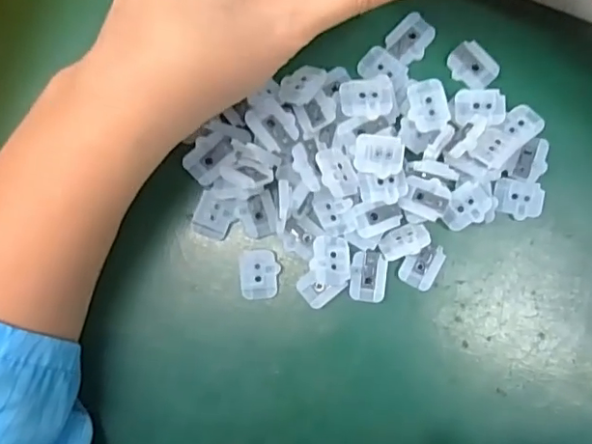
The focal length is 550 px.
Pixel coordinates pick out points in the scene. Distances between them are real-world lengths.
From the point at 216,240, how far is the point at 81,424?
0.307 ft

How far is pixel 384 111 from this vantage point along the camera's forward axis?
229 mm

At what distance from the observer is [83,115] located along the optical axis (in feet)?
0.639

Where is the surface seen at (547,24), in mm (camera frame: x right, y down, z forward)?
(119, -94, 250)

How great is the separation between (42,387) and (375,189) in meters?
0.146

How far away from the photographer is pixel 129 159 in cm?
19.8

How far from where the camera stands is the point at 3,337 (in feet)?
0.652

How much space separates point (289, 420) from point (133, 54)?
161mm

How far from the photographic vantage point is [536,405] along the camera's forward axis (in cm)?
23.4

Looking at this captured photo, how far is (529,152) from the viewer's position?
0.766 feet

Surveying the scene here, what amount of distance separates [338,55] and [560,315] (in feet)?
0.502

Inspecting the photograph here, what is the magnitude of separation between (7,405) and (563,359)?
0.219 metres

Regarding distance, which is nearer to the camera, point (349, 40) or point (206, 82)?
point (206, 82)

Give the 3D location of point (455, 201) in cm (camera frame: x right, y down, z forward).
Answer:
(6.8, -0.9, 23.0)

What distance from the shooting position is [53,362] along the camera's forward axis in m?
0.217

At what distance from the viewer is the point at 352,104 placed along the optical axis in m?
0.229

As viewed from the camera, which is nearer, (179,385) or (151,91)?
(151,91)

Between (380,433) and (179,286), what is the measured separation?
110 millimetres

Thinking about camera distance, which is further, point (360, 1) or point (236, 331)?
point (236, 331)

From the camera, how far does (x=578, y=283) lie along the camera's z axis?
234 millimetres

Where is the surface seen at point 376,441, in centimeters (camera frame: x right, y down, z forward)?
(3.6, 9.7, 24.1)
